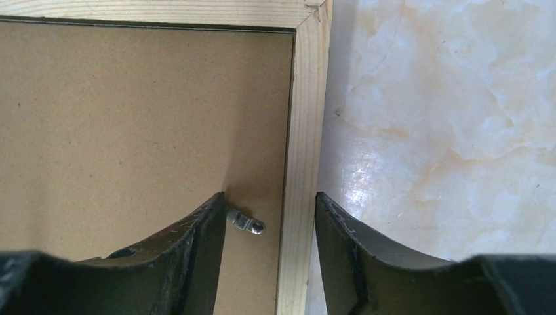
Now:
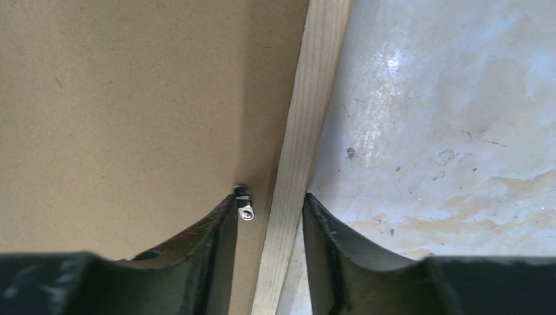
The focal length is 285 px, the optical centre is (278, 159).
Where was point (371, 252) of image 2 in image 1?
on the gripper
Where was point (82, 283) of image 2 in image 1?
on the gripper
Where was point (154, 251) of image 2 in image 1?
on the gripper
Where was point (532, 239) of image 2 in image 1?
out of view
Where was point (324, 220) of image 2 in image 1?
on the gripper
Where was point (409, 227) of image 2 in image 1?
out of view
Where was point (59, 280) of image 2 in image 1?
on the gripper
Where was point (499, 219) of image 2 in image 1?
out of view
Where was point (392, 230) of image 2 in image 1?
out of view
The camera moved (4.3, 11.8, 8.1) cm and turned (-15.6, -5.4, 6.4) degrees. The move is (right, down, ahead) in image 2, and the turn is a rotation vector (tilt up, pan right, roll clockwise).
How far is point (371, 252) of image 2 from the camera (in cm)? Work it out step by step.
Match in image 1: it moves with the camera, so can't triangulate
Depth by eye ≈ 7.4 cm
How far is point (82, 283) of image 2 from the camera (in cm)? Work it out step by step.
Match in image 1: it moves with the camera, so can't triangulate
Depth by eye ≈ 3.2 cm
